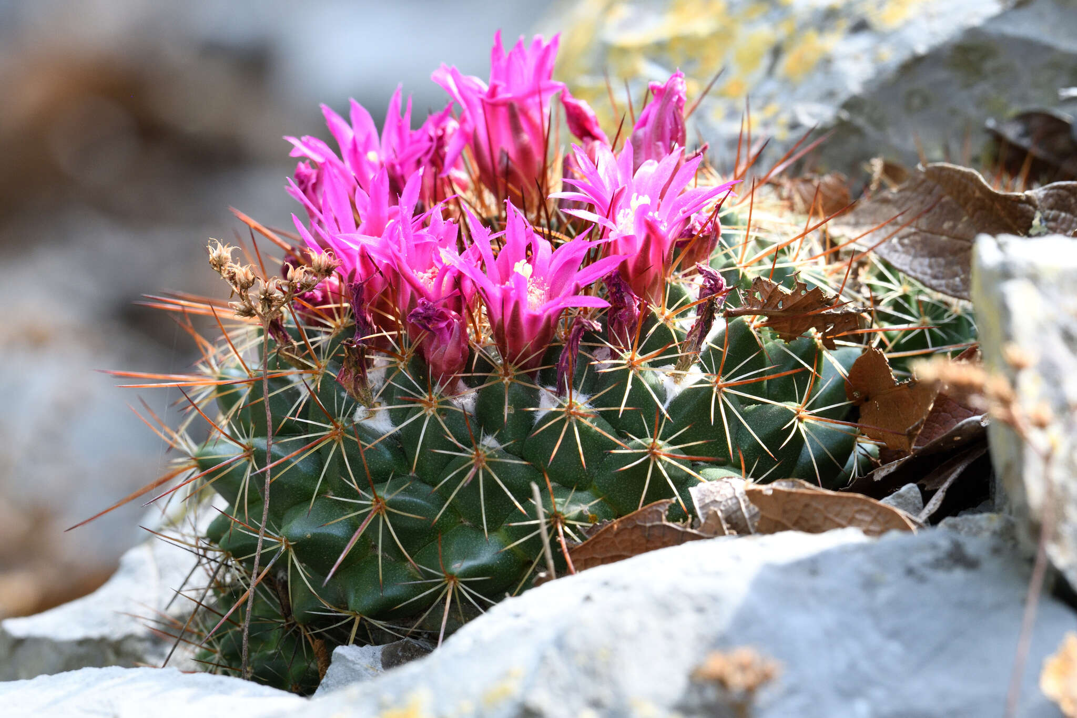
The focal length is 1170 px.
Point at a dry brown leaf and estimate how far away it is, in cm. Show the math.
Location: (821, 509)
Opposite edges: (748, 496), (915, 524)
Span in pixels = √((915 - 748)² + (524 - 496)²) = 169 px
Real span ≈ 2.1 cm
Distance from the camera = focal length × real span / span in pixels = 1170 × 2.1 / 169 = 14.5 cm
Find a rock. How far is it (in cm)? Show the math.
Location: (367, 662)
Opposite edges: (315, 692), (425, 644)
Span in pixels = √((425 - 315)² + (692 - 644)²) = 120 px
Real span ≈ 1.6 cm
Distance from the camera = focal length × real span / span in pixels = 1170 × 1.6 / 120 = 15.6 cm
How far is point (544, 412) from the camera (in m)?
0.160
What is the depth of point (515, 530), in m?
0.158
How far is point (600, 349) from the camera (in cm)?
16.4
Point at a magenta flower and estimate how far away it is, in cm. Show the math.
Location: (641, 210)
Opposite edges: (607, 147), (660, 305)
Span in pixels = √((660 - 607)² + (305 - 147)²) = 167 px
Real span ≈ 2.3 cm
Distance from the camera = focal length × real span / span in pixels = 1170 × 2.3 / 167 = 16.1 cm
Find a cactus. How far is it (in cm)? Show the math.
Location: (500, 366)
Opposite edges: (198, 495), (812, 232)
Span in pixels = √((812 - 198)² + (495 - 232)²) = 668 px
Real span ≈ 9.4 cm
Distance from the camera = focal length × real span / span in pixels = 1170 × 9.4 / 668 = 16.5 cm
